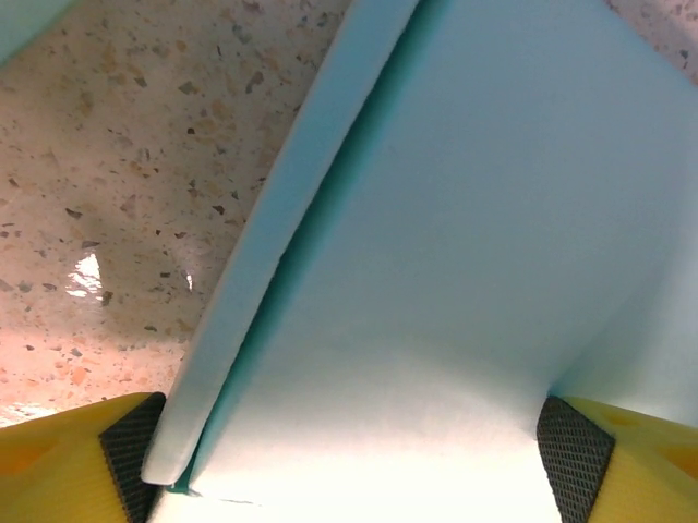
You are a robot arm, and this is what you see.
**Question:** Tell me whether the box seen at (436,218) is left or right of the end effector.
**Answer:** right

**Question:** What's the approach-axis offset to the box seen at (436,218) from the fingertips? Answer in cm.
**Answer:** 0.8

